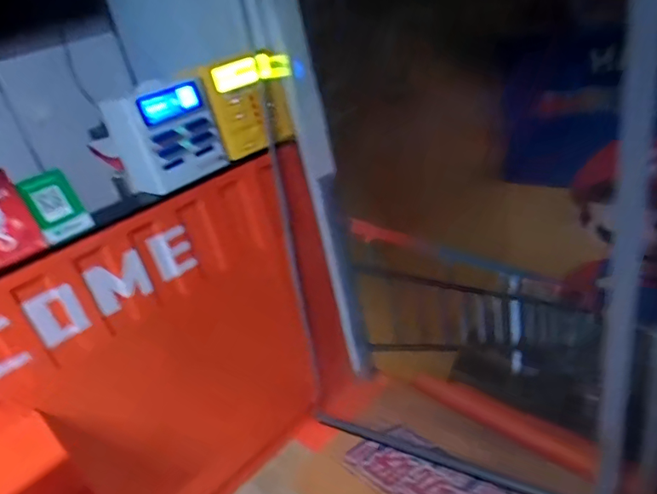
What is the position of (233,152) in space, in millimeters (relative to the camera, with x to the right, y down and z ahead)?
(-282, -282, 1471)

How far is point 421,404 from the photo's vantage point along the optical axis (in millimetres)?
1835

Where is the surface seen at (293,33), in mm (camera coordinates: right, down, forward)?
(-104, -629, 1461)

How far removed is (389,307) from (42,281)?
1.33m

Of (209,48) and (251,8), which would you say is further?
(209,48)

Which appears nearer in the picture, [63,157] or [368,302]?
[368,302]

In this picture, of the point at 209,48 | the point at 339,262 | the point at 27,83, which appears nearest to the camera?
the point at 209,48

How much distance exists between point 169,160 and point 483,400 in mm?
1761

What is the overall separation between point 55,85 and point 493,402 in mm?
2434

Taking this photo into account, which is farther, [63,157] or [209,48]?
[63,157]

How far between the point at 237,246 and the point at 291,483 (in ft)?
2.89

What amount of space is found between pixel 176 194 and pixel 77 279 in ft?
1.11

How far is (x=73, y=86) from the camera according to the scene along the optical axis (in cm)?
222.7

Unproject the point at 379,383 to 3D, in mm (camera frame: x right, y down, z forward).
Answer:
(210, 566, 2049)

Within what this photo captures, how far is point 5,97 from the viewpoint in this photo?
2.05 meters

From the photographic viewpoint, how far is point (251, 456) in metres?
1.71

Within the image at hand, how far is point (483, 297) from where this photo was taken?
270.0 cm

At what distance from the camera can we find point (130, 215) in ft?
4.25

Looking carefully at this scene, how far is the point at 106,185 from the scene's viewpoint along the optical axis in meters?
2.38

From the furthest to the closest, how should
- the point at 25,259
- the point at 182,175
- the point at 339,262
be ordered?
the point at 339,262 > the point at 182,175 > the point at 25,259

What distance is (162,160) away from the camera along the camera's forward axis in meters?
1.32

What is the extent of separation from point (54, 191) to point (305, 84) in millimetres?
771

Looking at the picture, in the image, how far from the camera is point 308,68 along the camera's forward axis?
1.56m
